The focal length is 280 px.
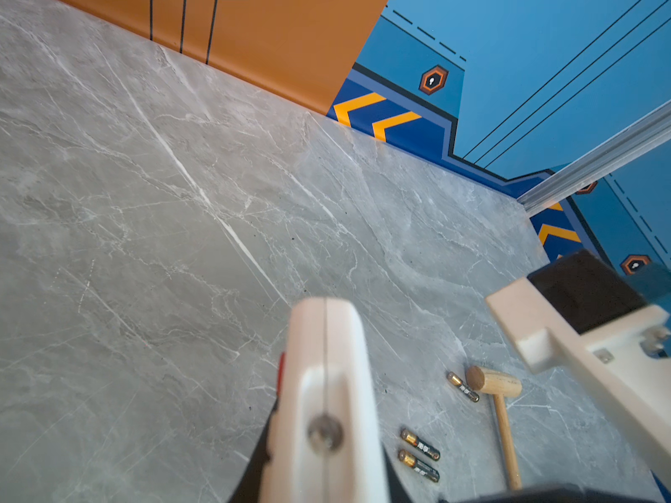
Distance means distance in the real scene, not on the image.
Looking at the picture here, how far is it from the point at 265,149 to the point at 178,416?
0.953 feet

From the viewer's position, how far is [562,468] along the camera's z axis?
388 mm

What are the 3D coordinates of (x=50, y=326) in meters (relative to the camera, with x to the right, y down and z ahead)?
(-0.200, 0.049, 0.187)

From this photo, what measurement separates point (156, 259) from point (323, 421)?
0.239 metres

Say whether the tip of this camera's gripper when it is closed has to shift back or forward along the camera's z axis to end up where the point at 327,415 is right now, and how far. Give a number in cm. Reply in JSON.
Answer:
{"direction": "back", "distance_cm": 3.2}

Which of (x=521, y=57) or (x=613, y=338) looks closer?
(x=613, y=338)

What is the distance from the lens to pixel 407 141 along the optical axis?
572 mm

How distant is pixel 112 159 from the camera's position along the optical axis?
0.258 m

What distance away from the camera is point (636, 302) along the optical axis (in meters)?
0.109

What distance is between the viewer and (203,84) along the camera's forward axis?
359 millimetres

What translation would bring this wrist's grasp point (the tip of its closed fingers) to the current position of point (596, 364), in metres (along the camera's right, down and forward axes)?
(0.098, -0.013, 0.010)

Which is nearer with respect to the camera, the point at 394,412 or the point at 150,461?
the point at 150,461

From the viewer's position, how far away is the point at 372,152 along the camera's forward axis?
491 millimetres

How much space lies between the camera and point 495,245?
22.24 inches

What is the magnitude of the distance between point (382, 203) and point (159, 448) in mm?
374

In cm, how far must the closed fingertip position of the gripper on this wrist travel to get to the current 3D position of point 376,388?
22.5

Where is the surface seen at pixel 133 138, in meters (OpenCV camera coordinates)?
(-0.209, -0.109, 0.278)

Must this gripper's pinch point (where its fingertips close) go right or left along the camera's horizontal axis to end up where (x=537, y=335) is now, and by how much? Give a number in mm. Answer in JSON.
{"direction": "right", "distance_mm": 88}

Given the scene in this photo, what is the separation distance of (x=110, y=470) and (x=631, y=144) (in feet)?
3.022

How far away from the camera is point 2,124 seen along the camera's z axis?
22.2 centimetres

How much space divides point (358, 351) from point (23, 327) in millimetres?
244

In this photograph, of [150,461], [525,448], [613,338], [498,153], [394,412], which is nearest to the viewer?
[613,338]

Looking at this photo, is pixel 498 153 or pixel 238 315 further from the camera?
pixel 498 153

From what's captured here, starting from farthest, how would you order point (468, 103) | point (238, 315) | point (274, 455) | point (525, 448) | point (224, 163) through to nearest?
1. point (468, 103)
2. point (525, 448)
3. point (224, 163)
4. point (238, 315)
5. point (274, 455)

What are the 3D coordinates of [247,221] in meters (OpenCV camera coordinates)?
(-0.098, -0.031, 0.305)

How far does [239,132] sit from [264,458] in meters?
0.364

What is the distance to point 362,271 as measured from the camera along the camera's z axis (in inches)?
14.14
